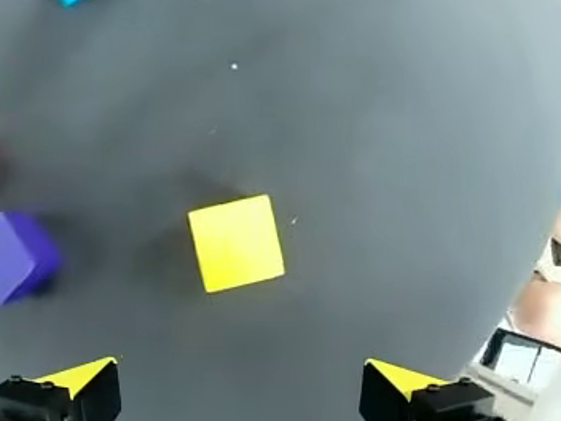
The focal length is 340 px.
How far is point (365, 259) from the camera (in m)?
0.157
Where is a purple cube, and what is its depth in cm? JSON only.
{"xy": [11, 257], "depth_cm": 11.4}
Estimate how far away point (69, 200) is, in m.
0.143
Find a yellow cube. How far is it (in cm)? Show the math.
Pixel: (235, 235)
Endpoints: (227, 202), (246, 285)
Size in pixels = √((246 - 227)² + (285 - 202)²) = 85 px
Real size ≈ 3.1 cm
Depth = focal length × real size / size in pixels = 340 × 3.1 / 85 = 12.4 cm
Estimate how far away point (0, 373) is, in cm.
14.2
